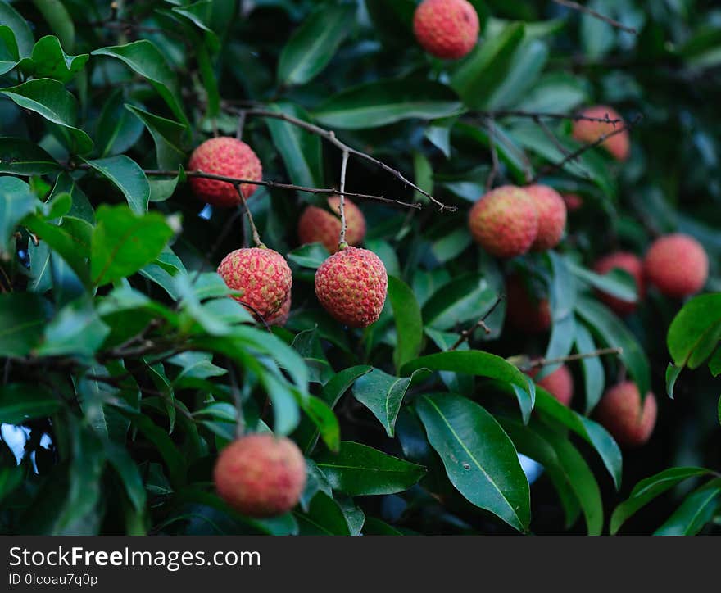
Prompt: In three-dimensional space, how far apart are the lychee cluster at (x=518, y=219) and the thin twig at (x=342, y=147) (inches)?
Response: 4.9 inches

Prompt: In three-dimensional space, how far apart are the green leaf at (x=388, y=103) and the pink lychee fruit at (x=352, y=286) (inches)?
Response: 7.0 inches

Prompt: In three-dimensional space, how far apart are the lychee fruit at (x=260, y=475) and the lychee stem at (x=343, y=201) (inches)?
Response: 6.5 inches

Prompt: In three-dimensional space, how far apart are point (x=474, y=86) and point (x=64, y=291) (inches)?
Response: 11.9 inches

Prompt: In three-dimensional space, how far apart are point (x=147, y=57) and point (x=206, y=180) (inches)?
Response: 2.6 inches

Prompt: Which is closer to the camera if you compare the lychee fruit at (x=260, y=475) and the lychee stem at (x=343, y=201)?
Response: the lychee fruit

